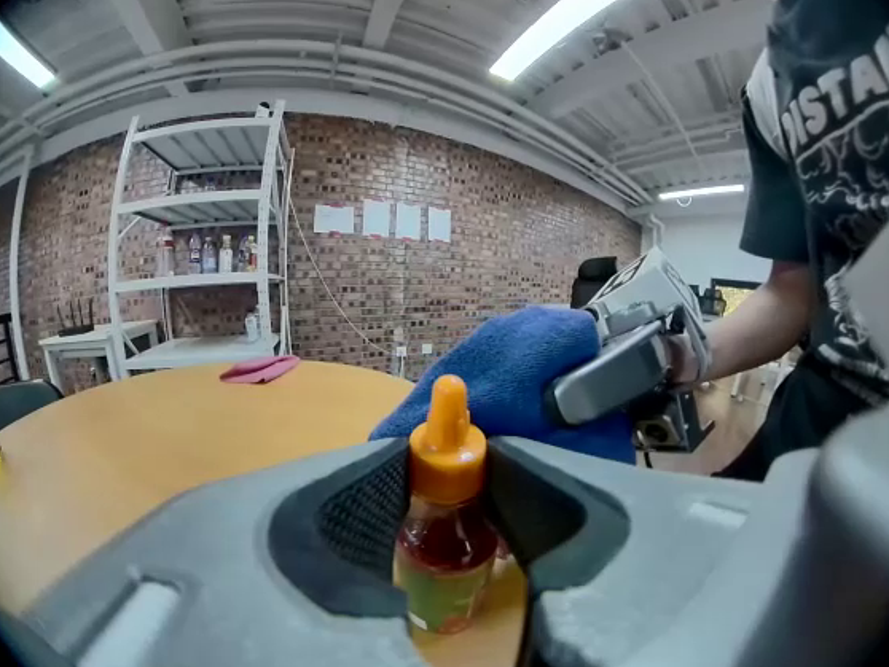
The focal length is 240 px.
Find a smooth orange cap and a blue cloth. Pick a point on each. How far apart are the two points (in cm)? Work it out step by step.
Smooth orange cap: pixel (448, 448), depth ≈ 8.6 cm
Blue cloth: pixel (505, 363), depth ≈ 11.4 cm
Offset across the image ≈ 4.0 cm
Depth offset = 11.4 − 8.6 = 2.8 cm
Total distance = √(offset across the image² + depth offset²) = √(4.0² + 2.8²) = 4.9 cm
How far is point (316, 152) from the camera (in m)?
1.469
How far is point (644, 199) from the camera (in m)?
2.907
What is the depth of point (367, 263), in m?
1.803
